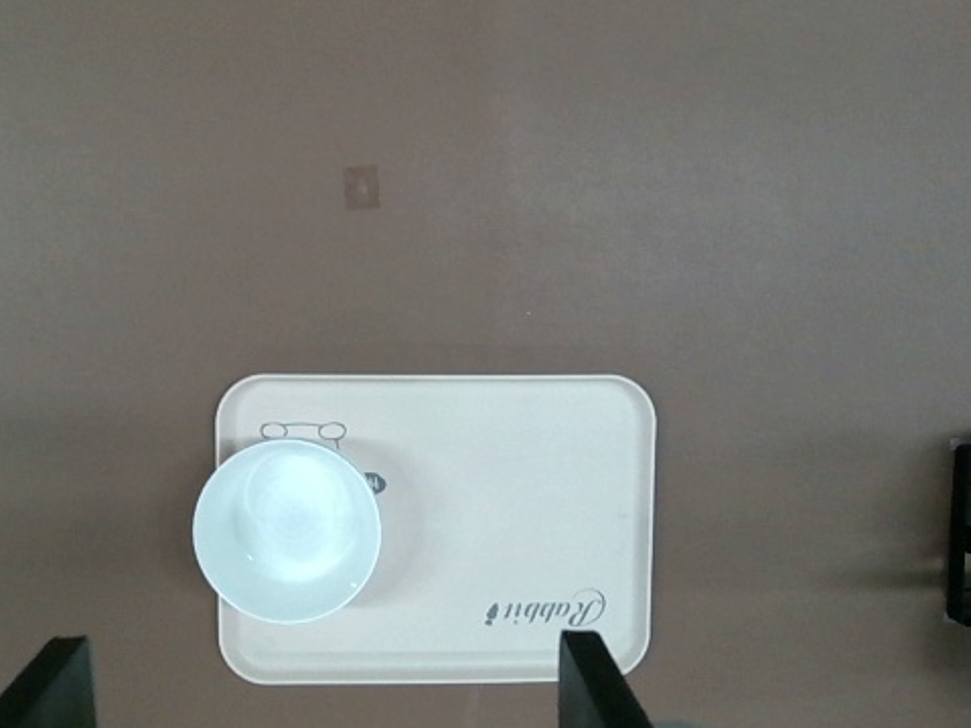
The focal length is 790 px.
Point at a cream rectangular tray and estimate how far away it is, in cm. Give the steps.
Position in the image: (515, 479)
Endpoints: (434, 378), (434, 682)
Span in pixels = 682 − 378 = 304 px
Actual span ≈ 21.9 cm
Depth = focal length × actual span ÷ span in pixels = 790 × 21.9 ÷ 304 = 56.9 cm
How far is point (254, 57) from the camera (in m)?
0.535
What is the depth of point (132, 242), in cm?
54.1
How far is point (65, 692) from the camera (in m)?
0.138
